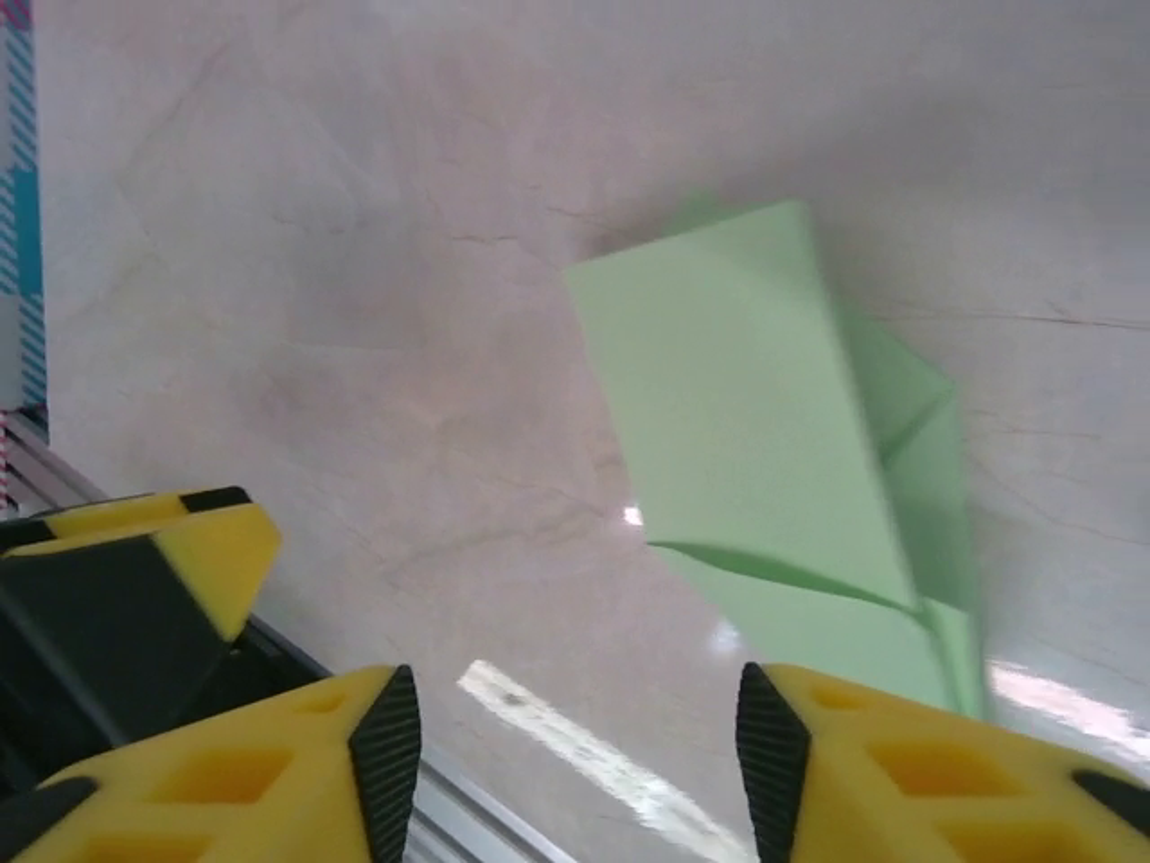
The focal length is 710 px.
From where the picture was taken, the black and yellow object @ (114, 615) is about 171mm away.
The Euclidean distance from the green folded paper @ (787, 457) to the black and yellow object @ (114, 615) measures 186mm.
